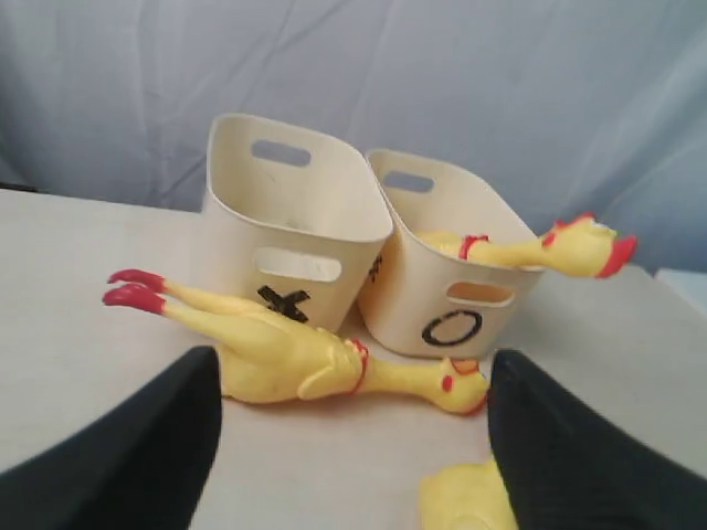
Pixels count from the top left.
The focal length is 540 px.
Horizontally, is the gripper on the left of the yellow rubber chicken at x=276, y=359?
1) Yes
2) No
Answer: 2
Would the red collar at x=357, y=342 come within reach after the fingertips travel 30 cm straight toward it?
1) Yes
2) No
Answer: 2
